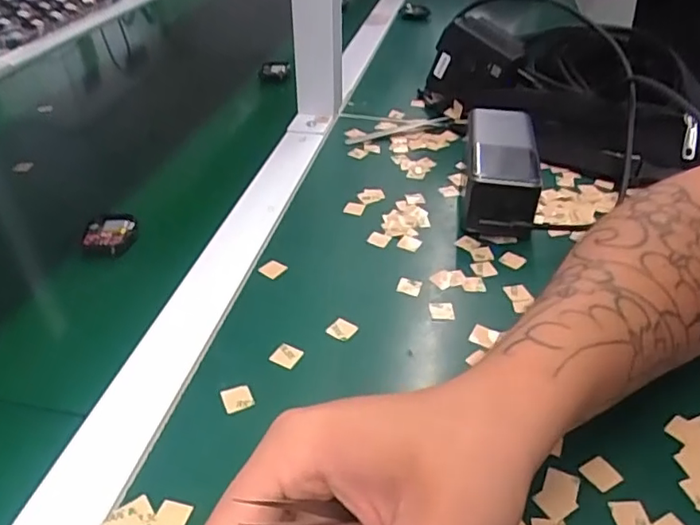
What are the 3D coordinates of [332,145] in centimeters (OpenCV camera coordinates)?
(-1.8, -11.5, 56.6)

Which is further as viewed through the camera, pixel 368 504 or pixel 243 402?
pixel 243 402

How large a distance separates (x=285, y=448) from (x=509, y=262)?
275mm

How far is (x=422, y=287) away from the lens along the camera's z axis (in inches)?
15.57

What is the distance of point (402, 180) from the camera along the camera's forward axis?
0.511 m

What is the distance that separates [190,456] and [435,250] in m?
0.226

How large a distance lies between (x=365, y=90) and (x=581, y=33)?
0.239 m

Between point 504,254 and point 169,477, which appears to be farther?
point 504,254

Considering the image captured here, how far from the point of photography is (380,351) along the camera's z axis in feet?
1.165

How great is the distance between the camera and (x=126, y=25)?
1435 mm

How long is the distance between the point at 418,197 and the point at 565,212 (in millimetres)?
119

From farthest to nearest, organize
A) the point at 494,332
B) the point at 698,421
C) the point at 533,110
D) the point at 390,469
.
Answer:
the point at 533,110 > the point at 494,332 > the point at 698,421 > the point at 390,469

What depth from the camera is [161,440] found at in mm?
296

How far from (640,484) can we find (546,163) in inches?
12.63

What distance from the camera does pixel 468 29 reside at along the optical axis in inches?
23.47

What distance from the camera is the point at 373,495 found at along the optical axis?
0.188 metres

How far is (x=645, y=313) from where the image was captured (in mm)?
270

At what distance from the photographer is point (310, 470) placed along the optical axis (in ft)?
0.609

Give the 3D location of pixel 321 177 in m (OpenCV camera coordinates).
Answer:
(-0.025, -0.075, 0.515)

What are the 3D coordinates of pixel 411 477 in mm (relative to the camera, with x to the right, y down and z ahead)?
(20, 69, 185)

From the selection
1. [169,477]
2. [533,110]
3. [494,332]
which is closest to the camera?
[169,477]

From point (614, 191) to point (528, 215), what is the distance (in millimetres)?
117

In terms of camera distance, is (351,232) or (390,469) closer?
(390,469)
